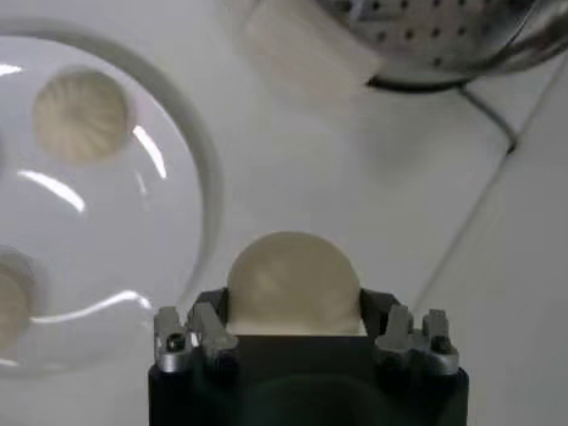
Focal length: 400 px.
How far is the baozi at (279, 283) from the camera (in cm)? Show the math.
Real size ≈ 7.7 cm
Edge pixels: (227, 283), (359, 283)
Size in the image = 359 - 227 = 132 px
Distance = focal length * real size / size in the image = 400 * 7.7 / 132 = 23.3 cm
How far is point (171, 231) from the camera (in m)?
0.414
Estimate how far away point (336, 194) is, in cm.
47.1
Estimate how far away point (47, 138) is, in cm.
35.3
